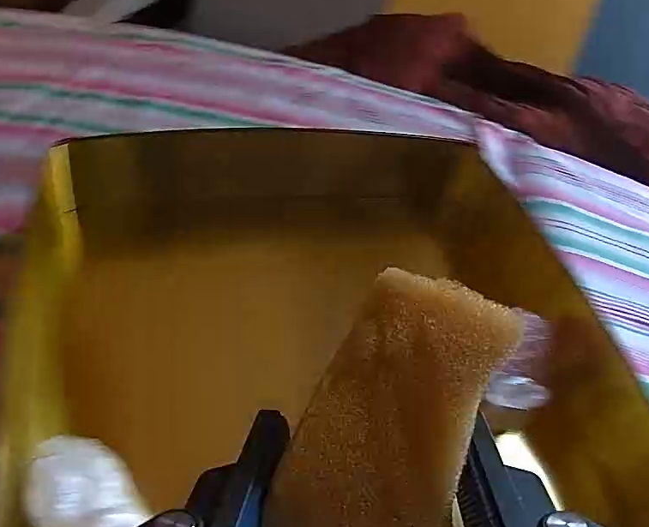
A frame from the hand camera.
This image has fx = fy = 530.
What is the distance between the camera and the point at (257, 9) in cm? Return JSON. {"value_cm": 93.3}
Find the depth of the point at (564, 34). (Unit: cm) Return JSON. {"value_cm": 88.4}
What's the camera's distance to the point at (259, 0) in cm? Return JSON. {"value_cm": 92.2}
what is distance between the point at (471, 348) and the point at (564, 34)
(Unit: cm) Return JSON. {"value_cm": 101.0}
